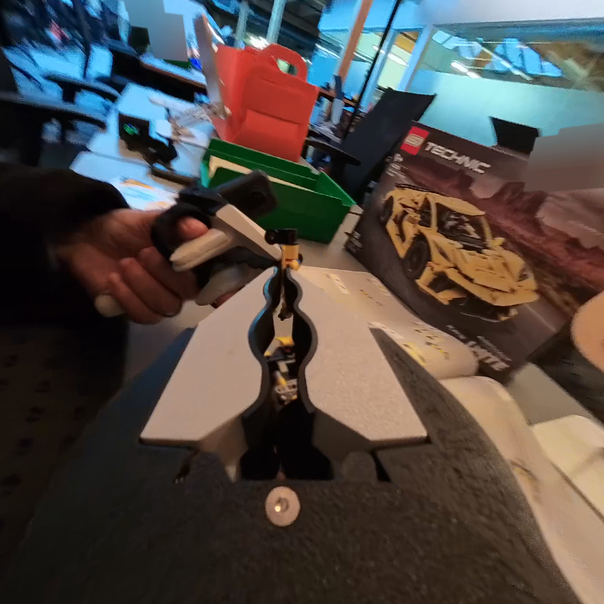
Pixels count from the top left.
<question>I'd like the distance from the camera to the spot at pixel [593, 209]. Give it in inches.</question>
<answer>Roughly 14.2 inches.</answer>
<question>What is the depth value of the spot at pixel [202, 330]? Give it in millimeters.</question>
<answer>93 millimeters, roughly.</answer>
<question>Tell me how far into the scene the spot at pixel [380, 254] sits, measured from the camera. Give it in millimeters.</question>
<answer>590 millimeters.</answer>
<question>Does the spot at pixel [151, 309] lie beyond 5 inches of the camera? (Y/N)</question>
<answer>Y</answer>
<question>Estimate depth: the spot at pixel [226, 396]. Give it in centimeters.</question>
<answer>It's 7.2 centimeters away.</answer>
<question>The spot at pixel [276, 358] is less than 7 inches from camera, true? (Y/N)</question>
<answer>N</answer>
